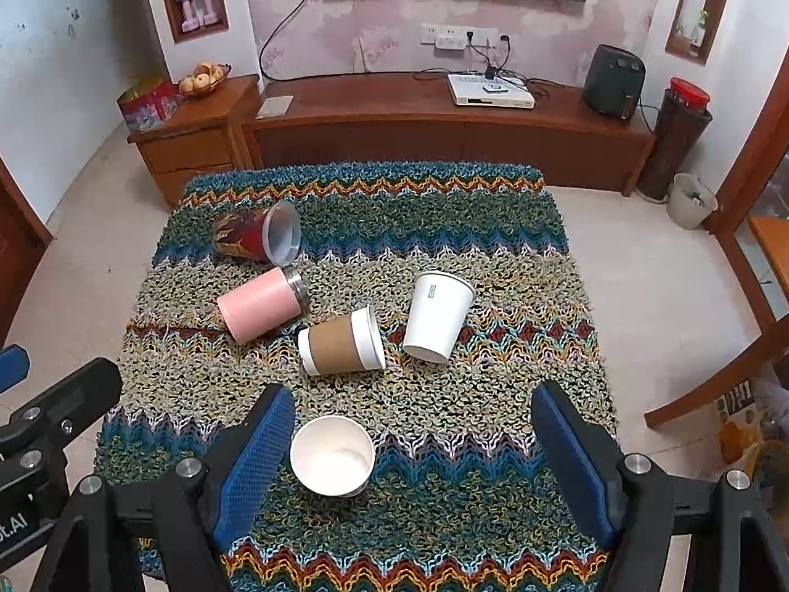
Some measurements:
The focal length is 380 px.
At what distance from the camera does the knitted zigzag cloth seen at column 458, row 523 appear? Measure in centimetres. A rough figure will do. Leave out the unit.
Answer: 33
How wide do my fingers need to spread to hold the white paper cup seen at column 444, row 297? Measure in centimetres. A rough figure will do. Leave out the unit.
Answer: 6
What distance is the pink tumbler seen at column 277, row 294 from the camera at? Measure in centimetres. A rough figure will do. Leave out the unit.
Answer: 41
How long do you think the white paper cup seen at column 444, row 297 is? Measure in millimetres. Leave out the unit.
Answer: 95
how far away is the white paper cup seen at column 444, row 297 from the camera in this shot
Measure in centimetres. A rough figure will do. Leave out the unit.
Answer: 40
